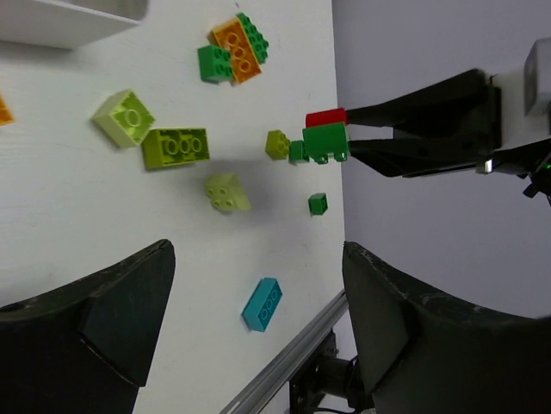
Would turning the camera to the right make the white tray seen at (x=56, y=23) drift toward the edge of the frame?
A) no
B) yes
B)

Is the pixel column number of the white tray seen at (x=56, y=23) lower than that of the image's centre column?
A) no
B) yes
B)

